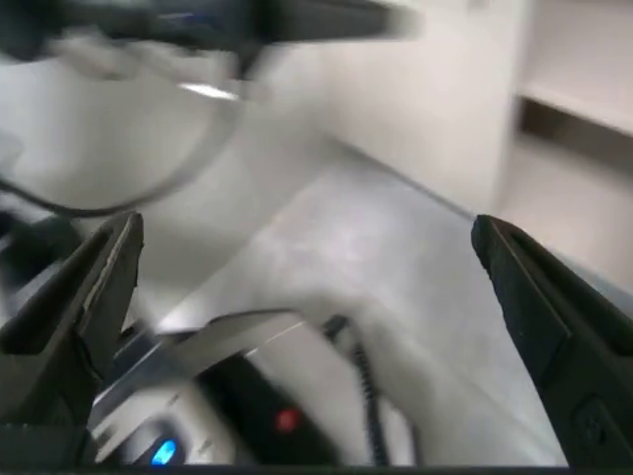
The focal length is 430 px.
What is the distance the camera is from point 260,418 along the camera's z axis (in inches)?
27.15

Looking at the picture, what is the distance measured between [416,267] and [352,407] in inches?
12.27

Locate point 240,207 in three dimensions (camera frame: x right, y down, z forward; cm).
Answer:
(-17.7, -6.9, 99.4)

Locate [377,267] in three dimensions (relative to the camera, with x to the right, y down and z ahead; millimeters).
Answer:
(130, 63, 951)

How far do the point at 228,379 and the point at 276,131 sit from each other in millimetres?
521

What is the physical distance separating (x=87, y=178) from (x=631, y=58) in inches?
31.43

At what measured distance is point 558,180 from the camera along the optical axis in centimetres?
79.4

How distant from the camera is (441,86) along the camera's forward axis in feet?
1.927

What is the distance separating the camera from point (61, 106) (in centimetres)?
61.5

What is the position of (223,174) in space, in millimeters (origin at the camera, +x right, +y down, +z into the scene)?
(-198, -134, 906)

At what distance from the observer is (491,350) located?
80.9cm

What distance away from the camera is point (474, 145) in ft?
2.089

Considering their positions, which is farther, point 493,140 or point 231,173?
point 231,173

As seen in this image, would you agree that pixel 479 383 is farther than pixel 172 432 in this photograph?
Yes

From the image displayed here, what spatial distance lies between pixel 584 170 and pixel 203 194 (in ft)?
2.332

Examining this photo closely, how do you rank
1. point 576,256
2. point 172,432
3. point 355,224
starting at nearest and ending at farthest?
point 172,432 < point 576,256 < point 355,224

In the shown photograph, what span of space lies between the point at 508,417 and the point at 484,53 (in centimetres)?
57.7

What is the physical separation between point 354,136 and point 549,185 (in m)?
0.355

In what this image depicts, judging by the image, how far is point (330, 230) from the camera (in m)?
1.029

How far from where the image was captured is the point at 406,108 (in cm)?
67.5

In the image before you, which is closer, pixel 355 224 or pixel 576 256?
pixel 576 256

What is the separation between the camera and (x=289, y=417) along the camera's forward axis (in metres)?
0.700

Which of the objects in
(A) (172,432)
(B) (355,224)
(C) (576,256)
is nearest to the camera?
(A) (172,432)
